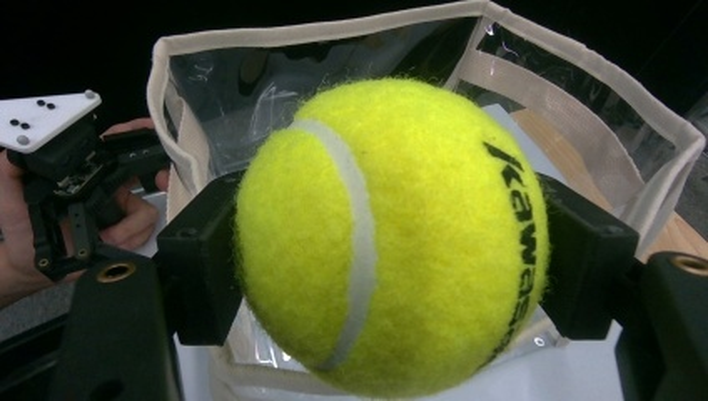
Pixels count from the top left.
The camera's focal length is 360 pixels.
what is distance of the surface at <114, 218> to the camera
317 mm from the camera.
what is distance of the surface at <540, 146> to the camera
438 mm from the camera.
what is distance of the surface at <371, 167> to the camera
50 mm from the camera.
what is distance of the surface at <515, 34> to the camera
263 mm from the camera.
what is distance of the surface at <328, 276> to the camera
49 mm from the camera.
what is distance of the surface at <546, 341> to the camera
306 mm from the camera.
